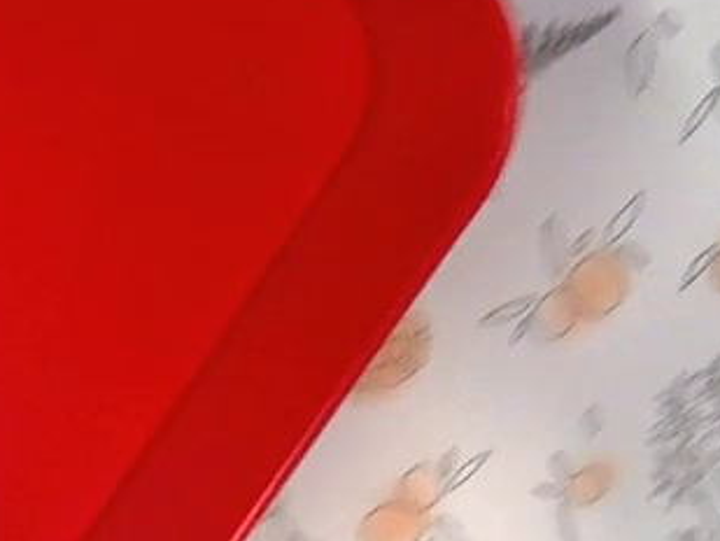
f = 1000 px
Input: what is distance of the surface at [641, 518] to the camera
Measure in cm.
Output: It's about 21.6 cm away.
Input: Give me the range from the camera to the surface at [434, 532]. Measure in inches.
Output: Somewhere near 7.9 in.
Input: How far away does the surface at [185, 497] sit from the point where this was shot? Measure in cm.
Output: Estimated at 14.6 cm.
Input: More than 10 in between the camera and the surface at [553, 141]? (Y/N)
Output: N
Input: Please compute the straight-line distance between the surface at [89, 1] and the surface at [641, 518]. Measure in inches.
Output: 6.0 in or so.
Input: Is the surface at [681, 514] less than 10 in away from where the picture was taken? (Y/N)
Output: Y
